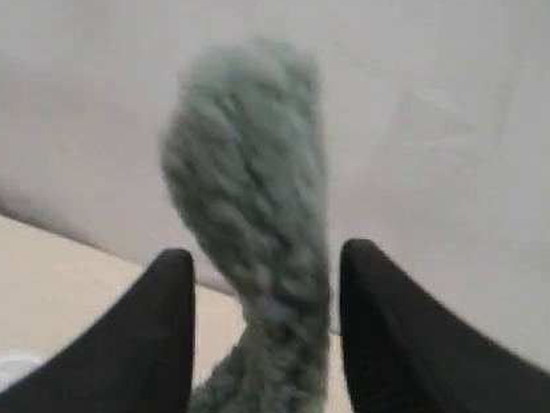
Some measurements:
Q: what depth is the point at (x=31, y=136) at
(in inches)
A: Around 15.1 in.
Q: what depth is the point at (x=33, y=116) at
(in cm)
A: Depth: 37.1 cm.
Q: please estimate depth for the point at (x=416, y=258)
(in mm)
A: Somewhere near 389 mm.
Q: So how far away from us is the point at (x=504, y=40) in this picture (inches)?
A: 11.0 in or so.
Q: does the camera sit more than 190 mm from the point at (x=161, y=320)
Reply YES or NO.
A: NO
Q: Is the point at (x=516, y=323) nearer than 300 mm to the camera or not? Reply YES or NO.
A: NO
